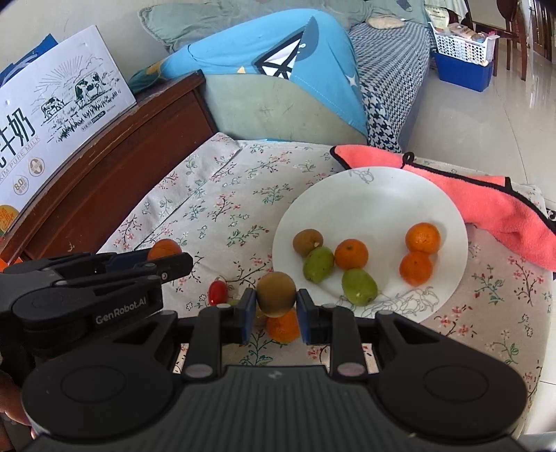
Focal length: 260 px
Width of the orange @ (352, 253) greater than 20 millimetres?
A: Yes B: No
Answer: A
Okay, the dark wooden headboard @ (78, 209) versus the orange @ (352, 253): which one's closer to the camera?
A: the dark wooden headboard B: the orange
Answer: B
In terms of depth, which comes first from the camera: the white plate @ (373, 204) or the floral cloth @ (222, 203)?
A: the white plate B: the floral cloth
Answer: A
